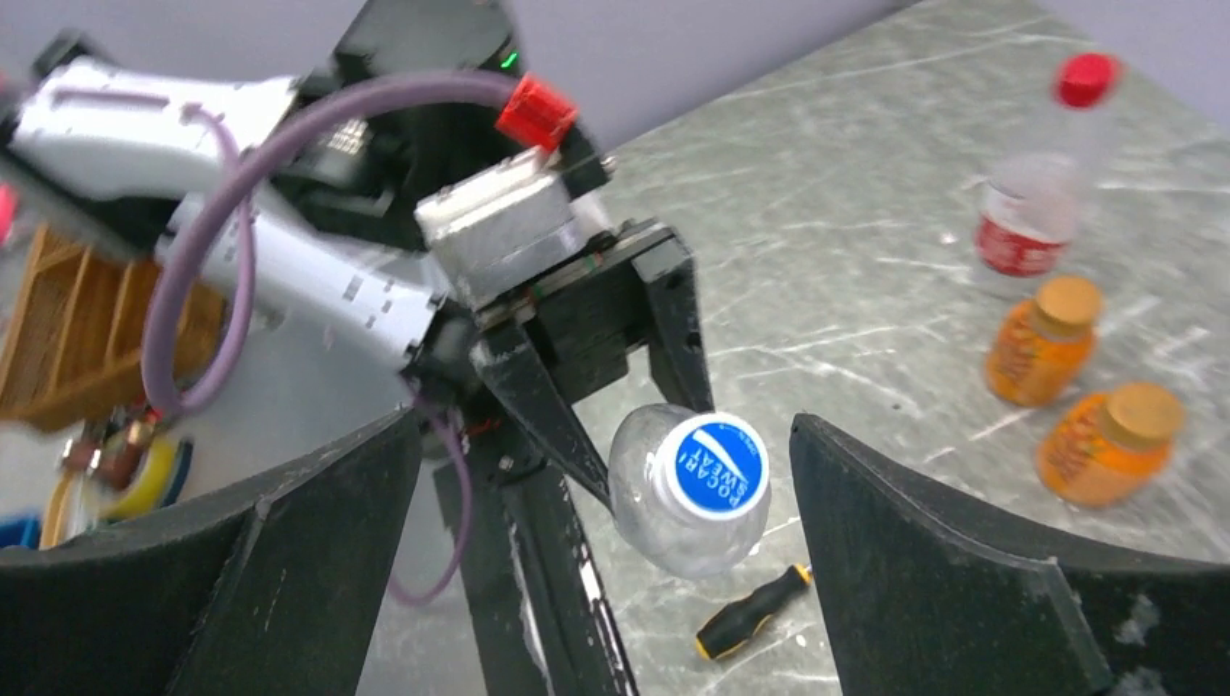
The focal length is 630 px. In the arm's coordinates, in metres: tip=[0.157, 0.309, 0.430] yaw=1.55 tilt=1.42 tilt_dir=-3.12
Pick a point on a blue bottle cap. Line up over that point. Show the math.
Blue bottle cap: pixel (711, 453)
Spot straight below the gripper: (648, 481)
Offset right in the image ≈ 0.020 m
Offset up in the image ≈ 0.004 m
Image right, in the arm's axes = (cos(yaw), sin(yaw)) = (cos(1.55), sin(1.55)) = (0.021, 1.000)
Image up, in the arm's axes = (-sin(yaw), cos(yaw)) = (-1.000, 0.021)
Move = offset right × image right + offset up × image up = 0.020 × (0.021, 1.000) + 0.004 × (-1.000, 0.021) = (-0.004, 0.020) m
Target = tip + move = (0.157, 0.309) + (-0.004, 0.020) = (0.153, 0.329) m
Length of the move = √((-0.004)² + 0.020²) = 0.02040 m
Lined up before the move (within 0.02 m)? 0.02040 ≥ 0.02, so no
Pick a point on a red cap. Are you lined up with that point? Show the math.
Red cap: pixel (1087, 79)
Spot straight below the gripper: (648, 481)
Offset right in the image ≈ 0.247 m
Offset up in the image ≈ 0.279 m
Image right, in the arm's axes = (cos(yaw), sin(yaw)) = (cos(1.55), sin(1.55)) = (0.021, 1.000)
Image up, in the arm's axes = (-sin(yaw), cos(yaw)) = (-1.000, 0.021)
Move = offset right × image right + offset up × image up = 0.247 × (0.021, 1.000) + 0.279 × (-1.000, 0.021) = (-0.274, 0.253) m
Target = tip + move = (0.157, 0.309) + (-0.274, 0.253) = (-0.117, 0.562) m
Length of the move = √((-0.274)² + 0.253²) = 0.373 m
Lined up (within 0.02 m)? 0.373 ≥ 0.02, so no
